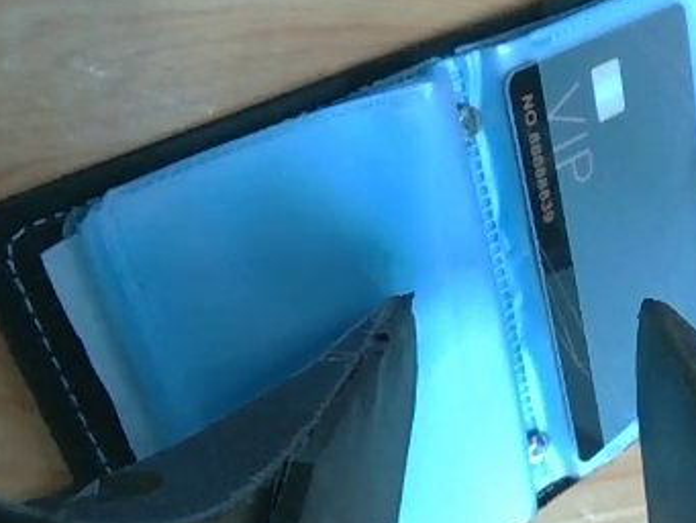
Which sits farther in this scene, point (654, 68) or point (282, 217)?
point (654, 68)

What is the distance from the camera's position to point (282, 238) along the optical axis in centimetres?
13.5

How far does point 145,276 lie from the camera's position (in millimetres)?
125

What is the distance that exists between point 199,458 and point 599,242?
4.25 inches

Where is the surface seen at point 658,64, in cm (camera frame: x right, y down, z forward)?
(6.3, -4.1, 17.2)

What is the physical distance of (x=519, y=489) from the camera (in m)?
0.18

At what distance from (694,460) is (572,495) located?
116 mm

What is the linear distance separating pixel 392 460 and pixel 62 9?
73 millimetres

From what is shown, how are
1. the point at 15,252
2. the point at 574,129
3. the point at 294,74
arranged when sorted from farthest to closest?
the point at 574,129 → the point at 294,74 → the point at 15,252

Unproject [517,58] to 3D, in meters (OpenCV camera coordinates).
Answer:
(0.030, -0.036, 0.153)

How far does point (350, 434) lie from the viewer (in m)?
0.10

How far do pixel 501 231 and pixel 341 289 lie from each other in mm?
34

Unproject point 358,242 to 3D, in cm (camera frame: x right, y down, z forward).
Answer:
(0.2, -0.3, 14.3)

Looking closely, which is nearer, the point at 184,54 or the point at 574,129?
the point at 184,54

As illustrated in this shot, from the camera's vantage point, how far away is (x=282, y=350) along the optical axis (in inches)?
5.50

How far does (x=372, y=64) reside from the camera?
0.15m

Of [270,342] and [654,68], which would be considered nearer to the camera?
[270,342]

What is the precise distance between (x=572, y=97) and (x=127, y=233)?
83 mm

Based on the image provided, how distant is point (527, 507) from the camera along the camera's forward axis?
7.11 inches

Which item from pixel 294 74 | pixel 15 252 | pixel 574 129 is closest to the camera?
pixel 15 252

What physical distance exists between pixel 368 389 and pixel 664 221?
0.10 meters

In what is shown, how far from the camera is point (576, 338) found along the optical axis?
17.4cm

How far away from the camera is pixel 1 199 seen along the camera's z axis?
122 millimetres
